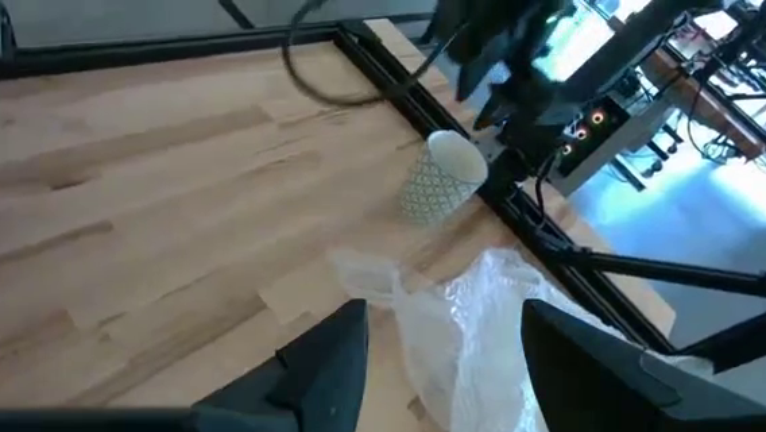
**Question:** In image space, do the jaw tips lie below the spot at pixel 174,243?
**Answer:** yes

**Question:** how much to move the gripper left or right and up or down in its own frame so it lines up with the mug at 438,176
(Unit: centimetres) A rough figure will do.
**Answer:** 2 to the right / 4 down

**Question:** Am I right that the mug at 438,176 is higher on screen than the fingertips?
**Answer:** yes

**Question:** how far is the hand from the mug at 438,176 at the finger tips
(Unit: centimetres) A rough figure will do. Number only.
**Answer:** 42

